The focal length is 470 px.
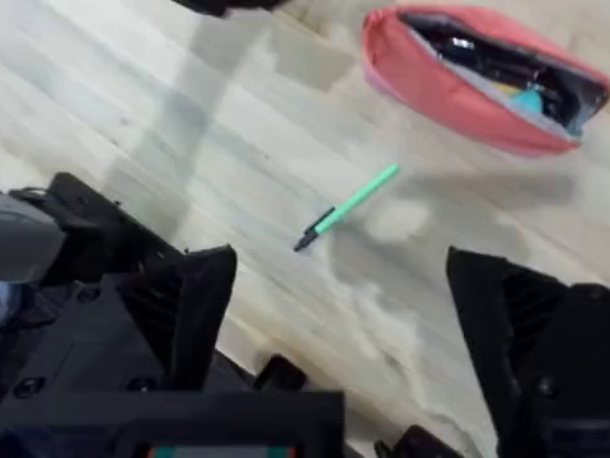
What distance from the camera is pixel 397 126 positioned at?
19.06 inches

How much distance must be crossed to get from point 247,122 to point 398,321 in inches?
10.84

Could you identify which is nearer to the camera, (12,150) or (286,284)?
(286,284)

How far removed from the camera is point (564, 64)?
35.9 centimetres

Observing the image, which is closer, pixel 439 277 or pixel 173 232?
pixel 439 277

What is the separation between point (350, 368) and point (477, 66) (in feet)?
1.127

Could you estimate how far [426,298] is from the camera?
49.6 centimetres

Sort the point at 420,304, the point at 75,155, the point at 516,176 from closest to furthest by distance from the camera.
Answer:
the point at 516,176, the point at 420,304, the point at 75,155

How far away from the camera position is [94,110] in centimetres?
55.9

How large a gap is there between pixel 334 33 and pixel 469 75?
17.0 cm

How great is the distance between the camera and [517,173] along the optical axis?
462 millimetres

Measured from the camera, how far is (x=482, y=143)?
466 millimetres

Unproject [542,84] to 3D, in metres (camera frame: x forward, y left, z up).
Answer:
(0.415, -0.220, 0.134)

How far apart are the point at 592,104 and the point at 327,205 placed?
0.889 ft

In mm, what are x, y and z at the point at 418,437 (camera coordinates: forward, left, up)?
(505, -125, -228)

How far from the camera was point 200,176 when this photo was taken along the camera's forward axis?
53.8cm

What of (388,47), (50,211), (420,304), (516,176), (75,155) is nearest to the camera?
(388,47)

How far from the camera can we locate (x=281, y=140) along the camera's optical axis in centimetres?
51.3

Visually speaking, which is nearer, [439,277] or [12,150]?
[439,277]

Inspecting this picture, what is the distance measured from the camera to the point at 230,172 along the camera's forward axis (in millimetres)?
530

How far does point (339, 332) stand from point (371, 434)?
12.3 cm

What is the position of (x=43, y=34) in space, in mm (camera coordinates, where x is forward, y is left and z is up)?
(564, 305, 228)

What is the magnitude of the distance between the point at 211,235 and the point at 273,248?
0.245 feet
